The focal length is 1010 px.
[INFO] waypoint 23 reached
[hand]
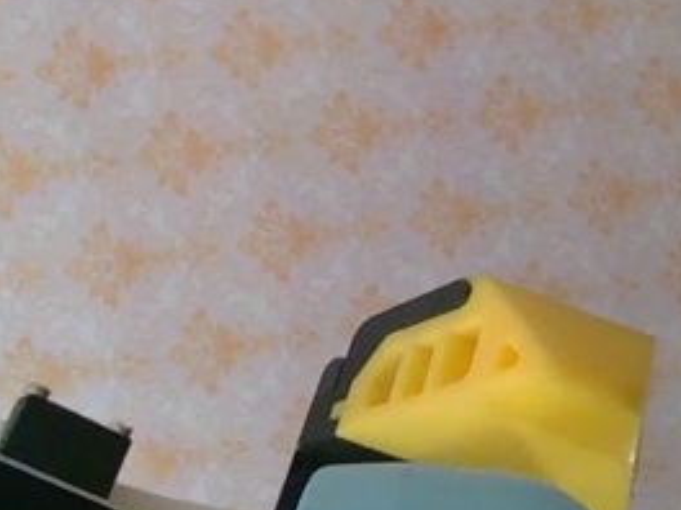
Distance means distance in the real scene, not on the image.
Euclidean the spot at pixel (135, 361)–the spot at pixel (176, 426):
54 millimetres
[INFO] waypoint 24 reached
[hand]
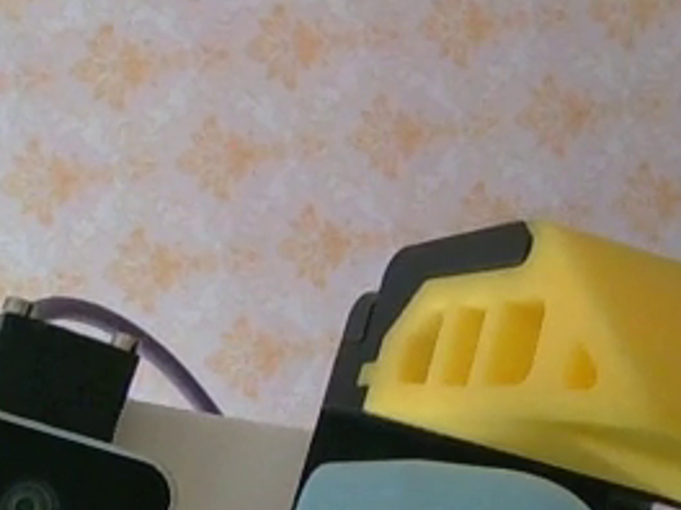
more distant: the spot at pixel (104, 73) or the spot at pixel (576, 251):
the spot at pixel (104, 73)
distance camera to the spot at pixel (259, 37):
732 millimetres
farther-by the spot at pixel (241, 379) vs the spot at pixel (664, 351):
635 millimetres
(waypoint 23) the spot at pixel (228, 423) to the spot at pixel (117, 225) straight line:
162 millimetres
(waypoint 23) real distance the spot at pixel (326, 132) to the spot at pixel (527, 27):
176 millimetres
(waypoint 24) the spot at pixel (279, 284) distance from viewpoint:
734 millimetres
